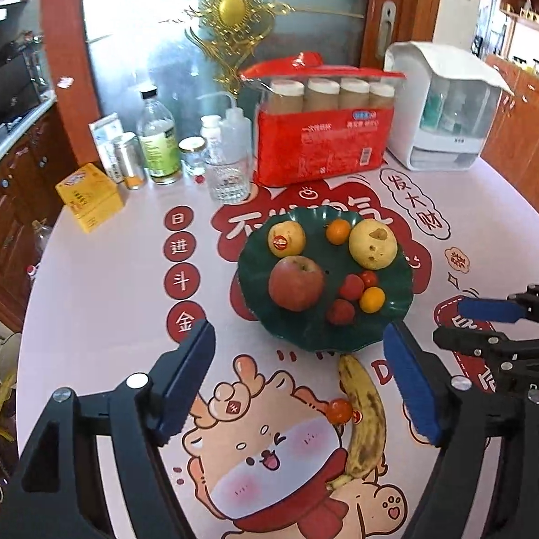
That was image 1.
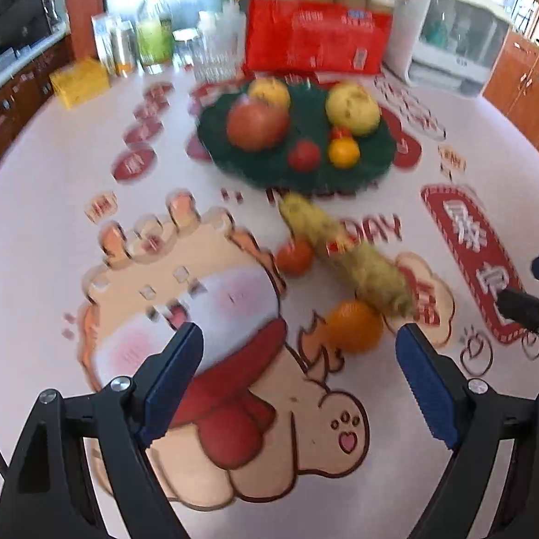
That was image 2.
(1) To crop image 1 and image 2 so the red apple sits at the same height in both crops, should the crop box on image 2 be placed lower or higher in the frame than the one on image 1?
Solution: Higher
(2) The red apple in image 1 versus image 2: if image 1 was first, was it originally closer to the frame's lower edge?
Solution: Yes
